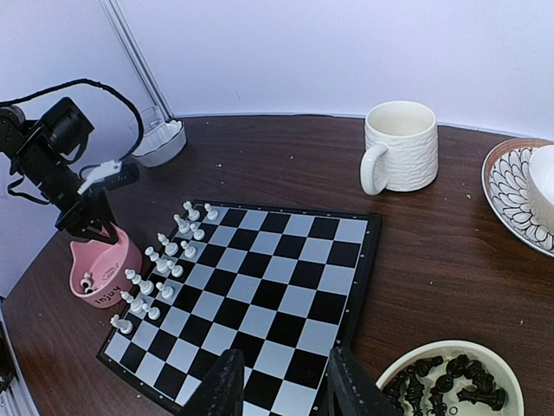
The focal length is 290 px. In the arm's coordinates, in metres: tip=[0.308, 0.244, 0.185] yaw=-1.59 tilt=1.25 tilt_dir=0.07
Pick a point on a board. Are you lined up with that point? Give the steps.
Board: pixel (272, 288)
Spot straight below the gripper: (344, 413)
Offset right in the picture ≈ -0.060 m
Offset up in the picture ≈ 0.132 m
Picture right, in the arm's axes = (cos(yaw), sin(yaw)) = (cos(-1.59), sin(-1.59)) = (-0.019, -1.000)
Picture up, in the arm's axes = (-sin(yaw), cos(yaw)) = (1.000, -0.019)
Move = offset right × picture right + offset up × picture up = -0.060 × (-0.019, -1.000) + 0.132 × (1.000, -0.019) = (0.133, 0.057) m
Target = tip + move = (0.308, 0.244) + (0.133, 0.057) = (0.441, 0.301) m
Length of the move = √(0.133² + 0.057²) = 0.145 m
Lined up (within 0.02 m)? 0.145 ≥ 0.02, so no
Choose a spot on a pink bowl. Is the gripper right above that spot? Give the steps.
Pink bowl: pixel (105, 260)
Spot straight below the gripper: (344, 413)
Offset right in the picture ≈ -0.354 m
Offset up in the picture ≈ 0.220 m
Picture right, in the arm's axes = (cos(yaw), sin(yaw)) = (cos(-1.59), sin(-1.59)) = (-0.019, -1.000)
Picture up, in the arm's axes = (-sin(yaw), cos(yaw)) = (1.000, -0.019)
Move = offset right × picture right + offset up × picture up = -0.354 × (-0.019, -1.000) + 0.220 × (1.000, -0.019) = (0.227, 0.350) m
Target = tip + move = (0.308, 0.244) + (0.227, 0.350) = (0.535, 0.594) m
Length of the move = √(0.227² + 0.350²) = 0.417 m
Lined up (within 0.02 m)? 0.417 ≥ 0.02, so no
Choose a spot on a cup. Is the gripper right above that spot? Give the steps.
Cup: pixel (401, 158)
Spot straight below the gripper: (344, 413)
Offset right in the picture ≈ 0.111 m
Offset up in the picture ≈ 0.243 m
Picture right, in the arm's axes = (cos(yaw), sin(yaw)) = (cos(-1.59), sin(-1.59)) = (-0.019, -1.000)
Picture up, in the arm's axes = (-sin(yaw), cos(yaw)) = (1.000, -0.019)
Move = offset right × picture right + offset up × picture up = 0.111 × (-0.019, -1.000) + 0.243 × (1.000, -0.019) = (0.241, -0.116) m
Target = tip + move = (0.308, 0.244) + (0.241, -0.116) = (0.549, 0.128) m
Length of the move = √(0.241² + (-0.116)²) = 0.267 m
Lined up (within 0.02 m)? 0.267 ≥ 0.02, so no
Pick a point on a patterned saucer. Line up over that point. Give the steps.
Patterned saucer: pixel (505, 172)
Spot straight below the gripper: (344, 413)
Offset right in the picture ≈ 0.256 m
Offset up in the picture ≈ 0.221 m
Picture right, in the arm's axes = (cos(yaw), sin(yaw)) = (cos(-1.59), sin(-1.59)) = (-0.019, -1.000)
Picture up, in the arm's axes = (-sin(yaw), cos(yaw)) = (1.000, -0.019)
Move = offset right × picture right + offset up × picture up = 0.256 × (-0.019, -1.000) + 0.221 × (1.000, -0.019) = (0.216, -0.260) m
Target = tip + move = (0.308, 0.244) + (0.216, -0.260) = (0.524, -0.016) m
Length of the move = √(0.216² + (-0.260)²) = 0.338 m
Already lined up (within 0.02 m)? 0.338 ≥ 0.02, so no
